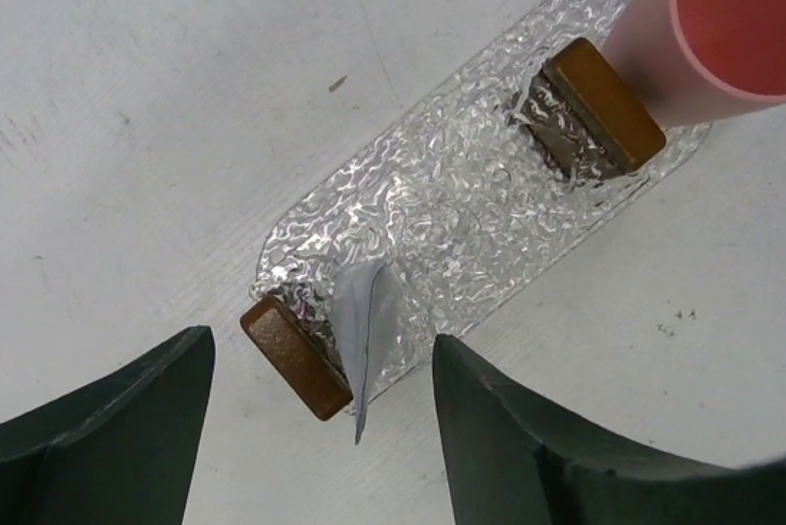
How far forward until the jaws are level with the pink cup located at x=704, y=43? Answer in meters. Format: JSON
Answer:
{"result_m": 0.198}
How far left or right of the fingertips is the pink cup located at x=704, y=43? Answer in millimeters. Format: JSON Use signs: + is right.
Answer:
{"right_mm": 191}
